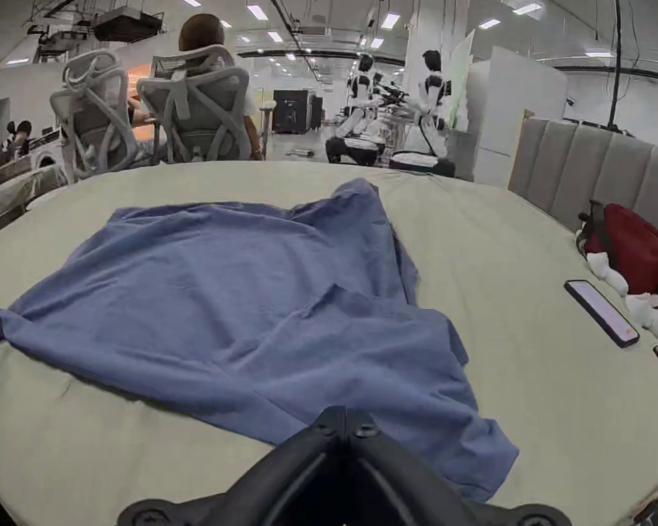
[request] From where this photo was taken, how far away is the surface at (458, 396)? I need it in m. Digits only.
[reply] 0.17
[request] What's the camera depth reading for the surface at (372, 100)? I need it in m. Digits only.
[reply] 3.11
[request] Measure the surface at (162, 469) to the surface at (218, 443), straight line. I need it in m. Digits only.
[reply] 0.05
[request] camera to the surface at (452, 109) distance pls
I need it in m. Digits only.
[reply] 2.87
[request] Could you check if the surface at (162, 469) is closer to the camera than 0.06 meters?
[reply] no
